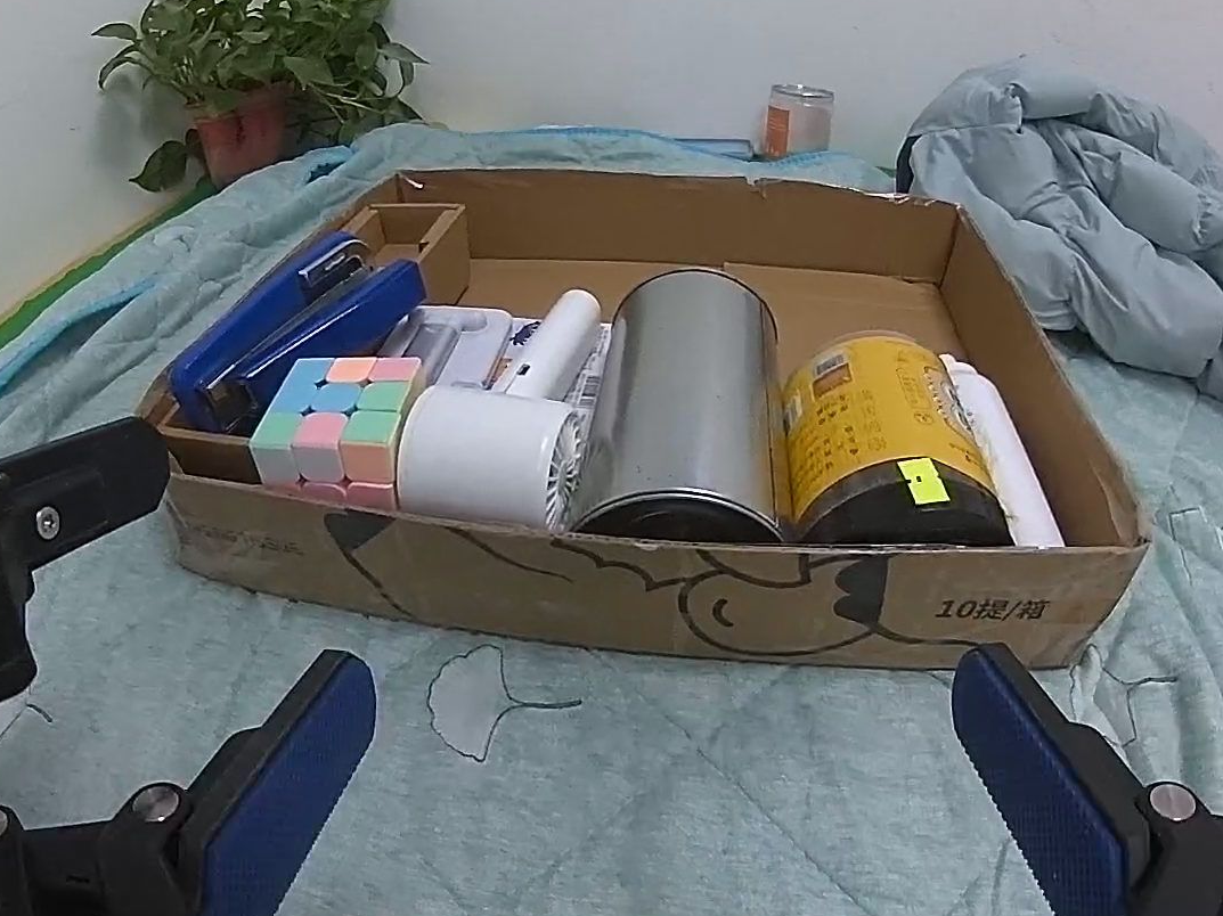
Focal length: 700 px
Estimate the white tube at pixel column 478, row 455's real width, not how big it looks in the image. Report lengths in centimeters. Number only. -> 6.2
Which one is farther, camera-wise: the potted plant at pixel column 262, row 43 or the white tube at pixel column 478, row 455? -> potted plant
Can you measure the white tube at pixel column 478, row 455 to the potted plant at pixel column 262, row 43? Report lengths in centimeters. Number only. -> 72.9
